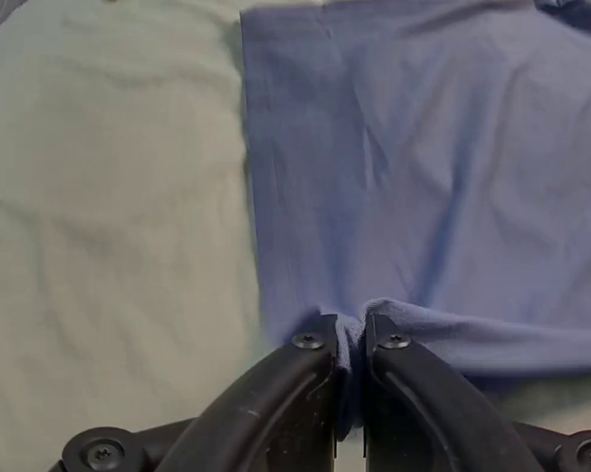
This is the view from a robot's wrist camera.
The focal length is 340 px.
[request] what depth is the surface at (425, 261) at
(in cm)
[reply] The surface at (425, 261) sits about 19.1 centimeters away.
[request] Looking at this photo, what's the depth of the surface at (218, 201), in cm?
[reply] Estimated at 23.0 centimeters.
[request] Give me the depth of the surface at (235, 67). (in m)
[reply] It's about 0.299 meters away.
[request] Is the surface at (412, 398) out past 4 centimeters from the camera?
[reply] yes
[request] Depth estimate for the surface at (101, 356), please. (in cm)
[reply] The depth is 19.0 centimeters.
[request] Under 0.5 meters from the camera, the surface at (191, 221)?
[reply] yes
